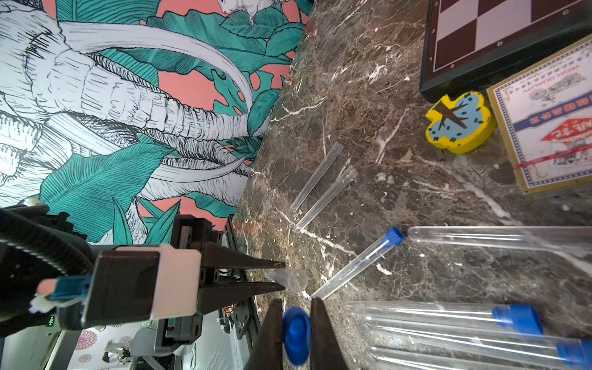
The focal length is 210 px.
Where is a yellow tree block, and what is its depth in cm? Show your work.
Pixel: (461, 127)
Edges: (444, 96), (471, 150)
Apparent size = √((471 - 444)² + (150 - 96)²) = 60 px
True size ≈ 5.7 cm
Distance from the camera = focal length · true size / apparent size = 210 · 5.7 / 60 = 19.9 cm
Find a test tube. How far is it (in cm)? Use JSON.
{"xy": [391, 239], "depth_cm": 21.4}
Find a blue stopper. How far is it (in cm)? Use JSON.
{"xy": [516, 316], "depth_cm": 13.1}
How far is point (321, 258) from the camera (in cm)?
30.9
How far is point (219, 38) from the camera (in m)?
0.59
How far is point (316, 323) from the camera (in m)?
0.07
